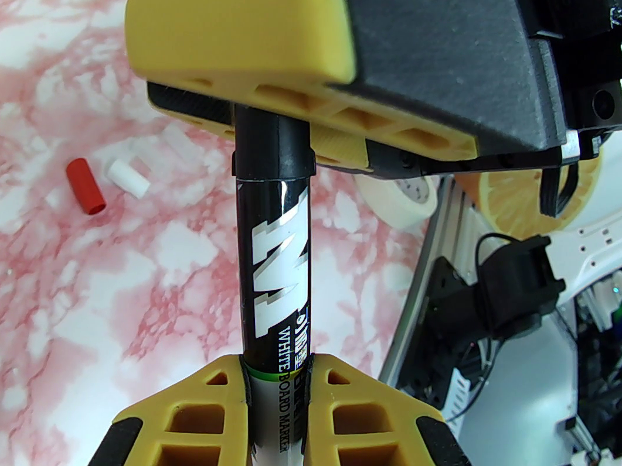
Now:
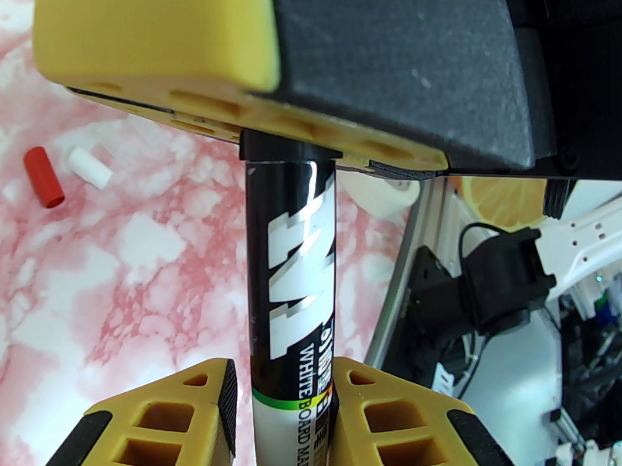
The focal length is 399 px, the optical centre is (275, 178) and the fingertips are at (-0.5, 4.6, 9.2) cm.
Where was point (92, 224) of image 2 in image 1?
[131, 230]
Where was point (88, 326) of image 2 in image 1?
[126, 324]
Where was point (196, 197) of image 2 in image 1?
[227, 208]
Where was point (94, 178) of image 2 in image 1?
[132, 188]
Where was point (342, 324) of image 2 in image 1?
[362, 328]
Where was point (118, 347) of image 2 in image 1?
[154, 343]
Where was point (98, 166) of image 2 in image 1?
[136, 177]
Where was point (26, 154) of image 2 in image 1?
[68, 165]
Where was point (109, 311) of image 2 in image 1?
[146, 310]
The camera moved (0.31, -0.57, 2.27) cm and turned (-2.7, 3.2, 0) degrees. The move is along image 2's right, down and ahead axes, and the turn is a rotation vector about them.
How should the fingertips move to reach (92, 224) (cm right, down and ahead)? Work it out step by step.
Match in image 1: (131, 230)
Lens distortion: too large to triangulate
Depth ≈ 23.3 cm
Right of the camera ≈ -11.8 cm
Down from the camera ≈ 2.9 cm
Offset = (right, down, depth) − fingertips = (-11.8, 2.9, 23.3) − (-0.5, 4.6, 9.2) = (-11.3, -1.7, 14.1) cm
Between the fingers? no
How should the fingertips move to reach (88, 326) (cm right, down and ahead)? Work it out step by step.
Match in image 1: (126, 324)
Lens distortion: too large to triangulate
Depth ≈ 19.7 cm
Right of the camera ≈ -10.8 cm
Down from the camera ≈ 8.6 cm
Offset = (right, down, depth) − fingertips = (-10.8, 8.6, 19.7) − (-0.5, 4.6, 9.2) = (-10.3, 4.0, 10.5) cm
Between the fingers? no
